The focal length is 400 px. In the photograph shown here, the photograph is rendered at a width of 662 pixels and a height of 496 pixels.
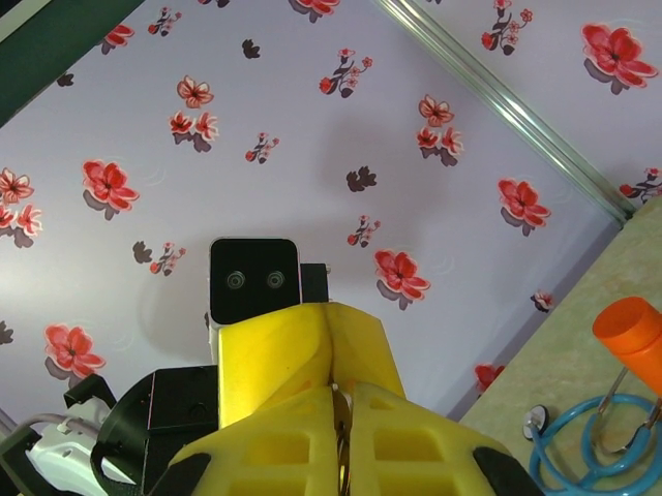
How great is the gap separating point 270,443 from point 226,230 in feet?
2.274

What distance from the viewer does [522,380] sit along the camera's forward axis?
59.4cm

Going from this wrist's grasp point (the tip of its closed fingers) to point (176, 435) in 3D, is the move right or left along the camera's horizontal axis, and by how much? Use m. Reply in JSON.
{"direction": "left", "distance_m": 0.060}

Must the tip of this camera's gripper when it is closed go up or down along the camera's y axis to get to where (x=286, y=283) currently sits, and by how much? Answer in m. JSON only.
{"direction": "up", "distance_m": 0.020}

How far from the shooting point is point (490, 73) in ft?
2.520

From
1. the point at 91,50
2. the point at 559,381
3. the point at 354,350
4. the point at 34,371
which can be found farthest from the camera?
the point at 91,50

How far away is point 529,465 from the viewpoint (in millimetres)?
448

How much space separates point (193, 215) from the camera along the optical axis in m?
0.736

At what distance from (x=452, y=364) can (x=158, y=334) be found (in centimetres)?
53.1

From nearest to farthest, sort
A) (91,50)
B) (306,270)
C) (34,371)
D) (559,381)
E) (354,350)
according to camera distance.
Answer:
(354,350), (306,270), (559,381), (34,371), (91,50)

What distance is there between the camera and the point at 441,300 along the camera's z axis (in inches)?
29.36

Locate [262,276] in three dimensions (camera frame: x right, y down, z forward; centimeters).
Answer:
(-3.3, 1.3, 18.7)

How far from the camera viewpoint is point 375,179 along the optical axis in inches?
30.04

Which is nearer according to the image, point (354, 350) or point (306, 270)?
point (354, 350)

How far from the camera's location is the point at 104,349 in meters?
0.703

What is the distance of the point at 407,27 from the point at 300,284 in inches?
30.11

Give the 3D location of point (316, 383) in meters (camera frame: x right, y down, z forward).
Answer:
(-0.004, 0.029, 0.088)

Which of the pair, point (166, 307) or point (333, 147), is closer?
point (166, 307)

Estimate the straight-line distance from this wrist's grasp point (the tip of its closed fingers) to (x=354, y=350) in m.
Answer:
0.013

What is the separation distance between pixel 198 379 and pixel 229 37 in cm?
78.0

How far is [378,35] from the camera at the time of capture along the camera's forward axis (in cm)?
79.1

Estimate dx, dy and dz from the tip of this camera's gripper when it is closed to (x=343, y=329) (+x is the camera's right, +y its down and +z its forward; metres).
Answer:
(0.001, -0.017, 0.003)

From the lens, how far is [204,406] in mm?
153

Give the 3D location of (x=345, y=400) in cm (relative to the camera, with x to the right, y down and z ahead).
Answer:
(0.2, 3.1, 8.2)

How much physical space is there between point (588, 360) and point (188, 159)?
0.711 metres

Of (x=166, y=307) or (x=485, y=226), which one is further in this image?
(x=485, y=226)

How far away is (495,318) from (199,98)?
694 millimetres
